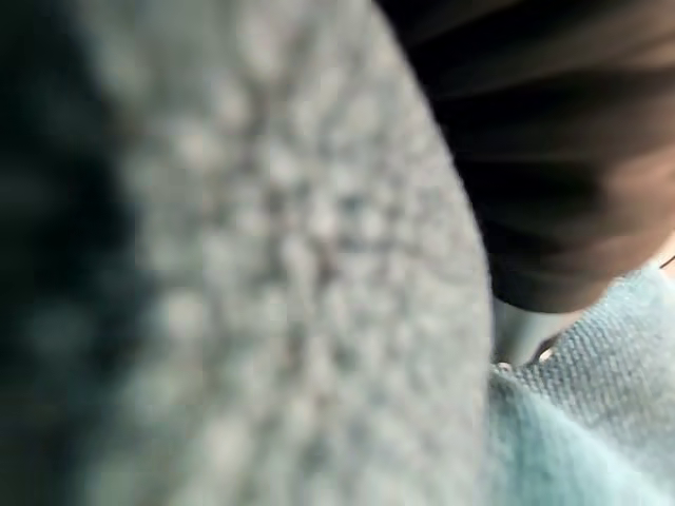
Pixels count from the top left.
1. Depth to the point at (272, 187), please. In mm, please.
52 millimeters
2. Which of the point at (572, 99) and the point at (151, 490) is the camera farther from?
The point at (572, 99)
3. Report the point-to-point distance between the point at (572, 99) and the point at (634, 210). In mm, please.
39 millimeters
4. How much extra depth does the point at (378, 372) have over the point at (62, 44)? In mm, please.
23 millimeters
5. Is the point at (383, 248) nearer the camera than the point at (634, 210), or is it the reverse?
The point at (383, 248)
